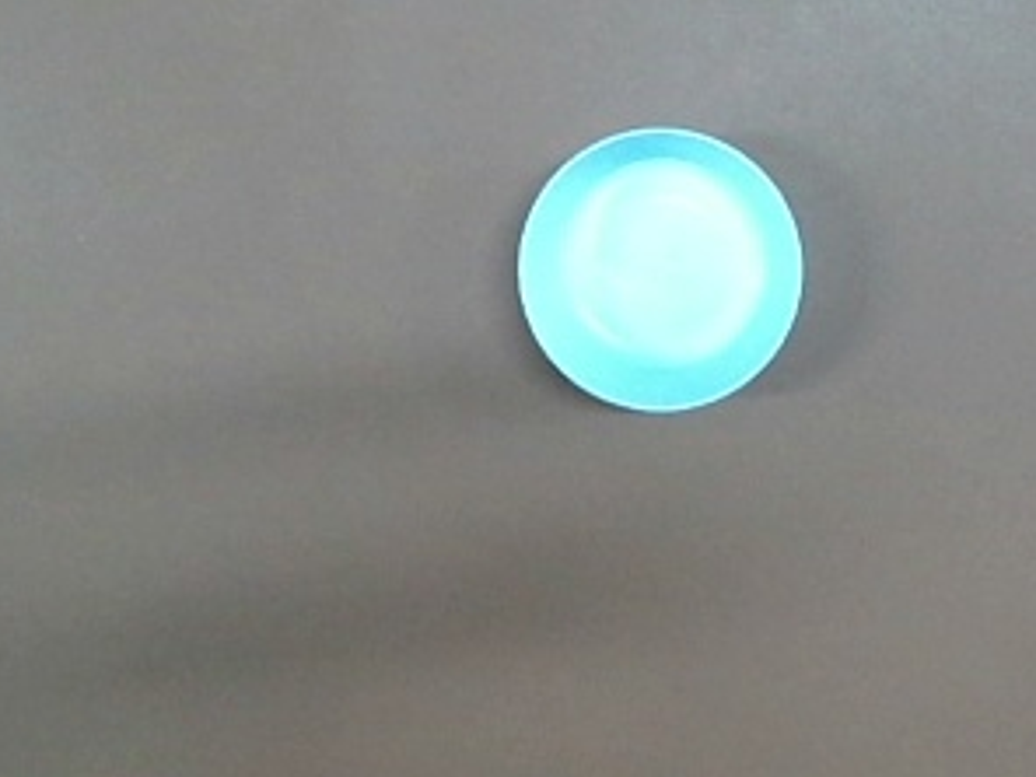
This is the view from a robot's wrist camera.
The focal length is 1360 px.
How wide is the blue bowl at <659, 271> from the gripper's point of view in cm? Approximately 12.6cm.
